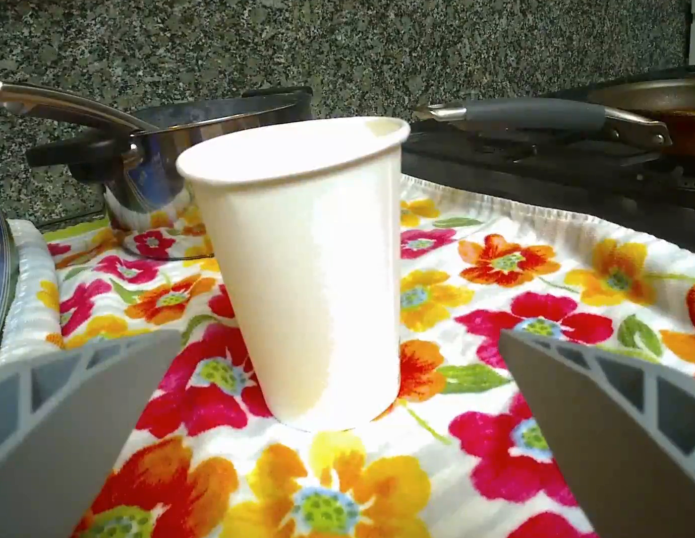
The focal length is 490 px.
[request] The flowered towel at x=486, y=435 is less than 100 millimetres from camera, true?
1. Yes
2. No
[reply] 2
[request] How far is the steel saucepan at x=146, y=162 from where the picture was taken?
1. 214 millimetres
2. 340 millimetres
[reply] 2
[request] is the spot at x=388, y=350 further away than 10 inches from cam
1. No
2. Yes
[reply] 1
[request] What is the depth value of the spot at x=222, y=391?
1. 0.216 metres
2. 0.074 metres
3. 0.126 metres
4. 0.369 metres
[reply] 1
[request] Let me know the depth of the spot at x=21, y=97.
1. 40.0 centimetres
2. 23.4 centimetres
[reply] 2
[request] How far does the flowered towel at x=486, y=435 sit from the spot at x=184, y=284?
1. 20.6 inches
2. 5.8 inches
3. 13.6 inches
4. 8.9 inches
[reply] 4
